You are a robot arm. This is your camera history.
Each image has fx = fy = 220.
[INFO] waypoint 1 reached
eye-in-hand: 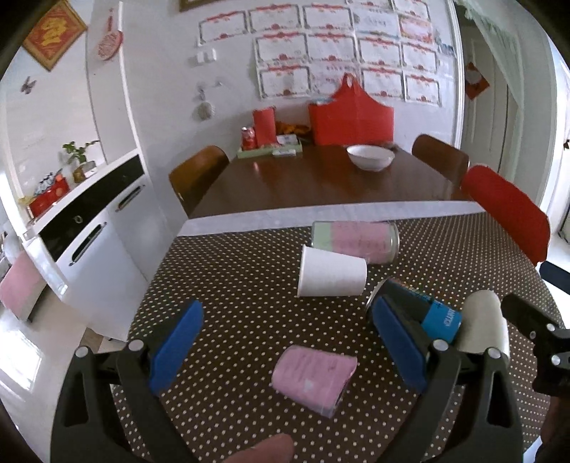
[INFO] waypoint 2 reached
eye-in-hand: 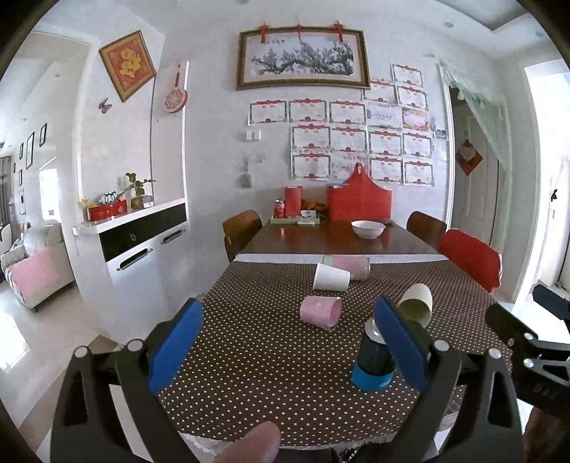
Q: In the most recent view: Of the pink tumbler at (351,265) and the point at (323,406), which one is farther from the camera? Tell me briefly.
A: The more distant is the pink tumbler at (351,265).
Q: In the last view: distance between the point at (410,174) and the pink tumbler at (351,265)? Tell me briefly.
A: Roughly 1.245 m.
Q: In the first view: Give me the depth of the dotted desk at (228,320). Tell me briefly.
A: The camera is 0.286 m from the dotted desk at (228,320).
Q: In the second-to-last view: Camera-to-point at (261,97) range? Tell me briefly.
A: Estimated at 1.001 m.
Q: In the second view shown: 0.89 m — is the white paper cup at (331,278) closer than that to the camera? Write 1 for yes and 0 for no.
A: 1
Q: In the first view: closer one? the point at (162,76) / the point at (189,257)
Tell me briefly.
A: It looks like the point at (189,257) is nearer.
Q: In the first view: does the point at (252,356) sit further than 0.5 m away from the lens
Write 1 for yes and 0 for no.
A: 0
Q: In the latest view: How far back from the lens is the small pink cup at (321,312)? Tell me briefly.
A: Its depth is about 0.396 m.
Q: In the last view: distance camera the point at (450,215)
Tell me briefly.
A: Roughly 1.458 m.
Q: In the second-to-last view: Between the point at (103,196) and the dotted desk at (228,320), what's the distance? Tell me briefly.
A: About 1.078 m.
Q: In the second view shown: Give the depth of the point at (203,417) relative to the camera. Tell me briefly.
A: It's roughly 0.215 m from the lens.
